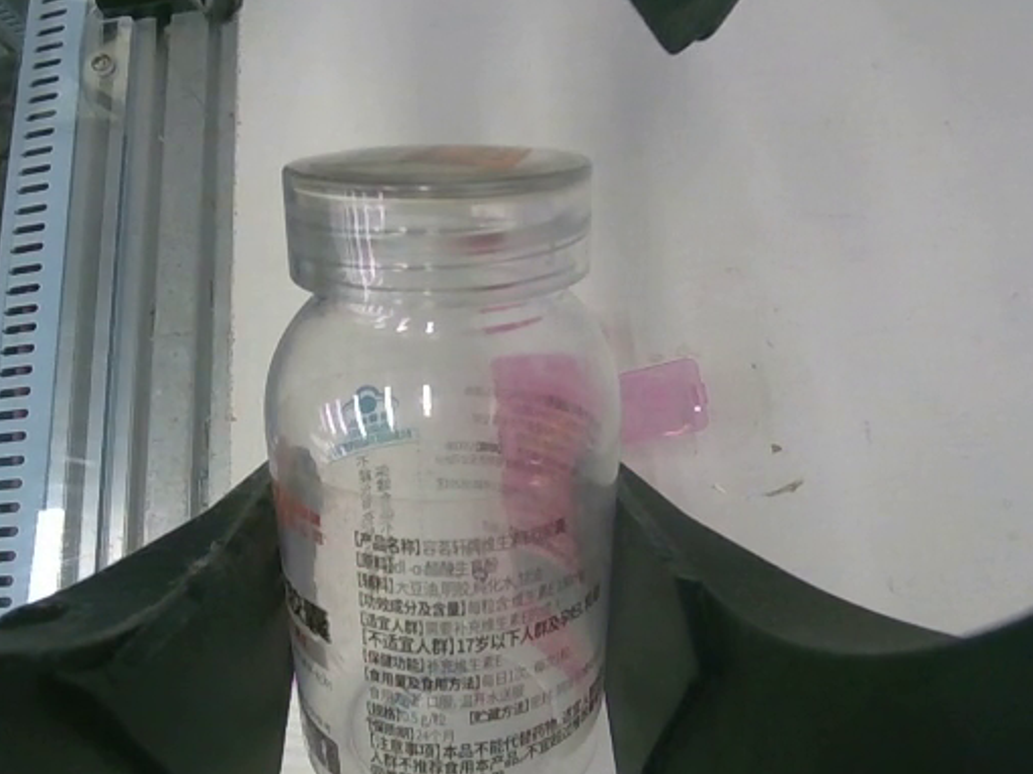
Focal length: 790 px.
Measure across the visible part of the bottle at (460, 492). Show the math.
Real size ~ 4.7 cm
Endpoints: (274, 492), (614, 492)
Apparent size = 614 - 274 = 340 px
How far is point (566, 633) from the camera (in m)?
0.107
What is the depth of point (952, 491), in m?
0.302
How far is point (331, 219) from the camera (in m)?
0.091
